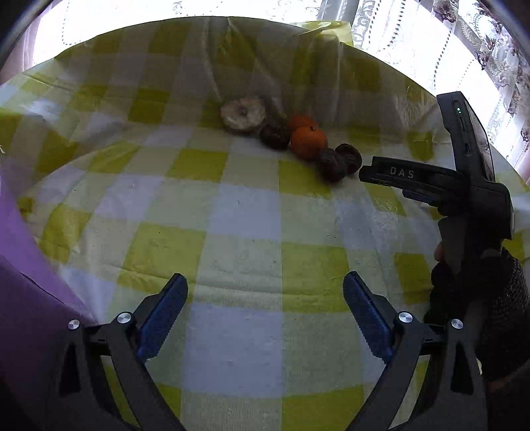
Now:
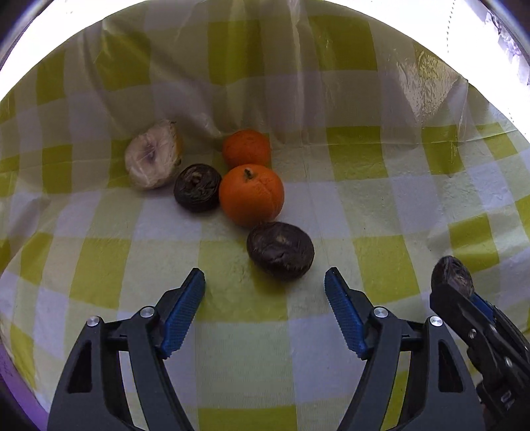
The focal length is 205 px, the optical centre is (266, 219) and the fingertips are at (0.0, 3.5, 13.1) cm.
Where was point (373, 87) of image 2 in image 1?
[377, 102]
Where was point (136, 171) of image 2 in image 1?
[231, 119]
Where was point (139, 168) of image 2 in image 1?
[235, 117]
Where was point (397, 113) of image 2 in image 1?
[391, 120]
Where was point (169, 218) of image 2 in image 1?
[257, 148]
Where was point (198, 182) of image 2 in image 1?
[279, 131]
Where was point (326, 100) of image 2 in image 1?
[349, 106]
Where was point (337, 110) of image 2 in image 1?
[354, 113]
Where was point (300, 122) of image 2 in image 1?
[333, 116]
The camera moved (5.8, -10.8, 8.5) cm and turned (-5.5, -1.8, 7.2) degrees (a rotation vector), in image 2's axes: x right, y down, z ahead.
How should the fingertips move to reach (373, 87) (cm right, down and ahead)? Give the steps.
In image 1: (377, 102)
Lens distortion: too large to triangulate
Estimated depth ≈ 14.1 cm
Right of the camera ≈ 9.9 cm
Down from the camera ≈ -12.3 cm
Offset = (right, down, depth) - fingertips = (9.9, -12.3, 14.1) - (0.0, 3.5, 13.1) = (9.9, -15.8, 1.0) cm
Would closing now pinch that exact spot? no
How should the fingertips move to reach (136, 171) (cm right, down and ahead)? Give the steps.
In image 1: (231, 119)
Lens distortion: too large to triangulate
Estimated depth ≈ 15.1 cm
Right of the camera ≈ -11.5 cm
Down from the camera ≈ -4.3 cm
Offset = (right, down, depth) - fingertips = (-11.5, -4.3, 15.1) - (0.0, 3.5, 13.1) = (-11.5, -7.8, 2.0) cm
Would closing now pinch that exact spot? no
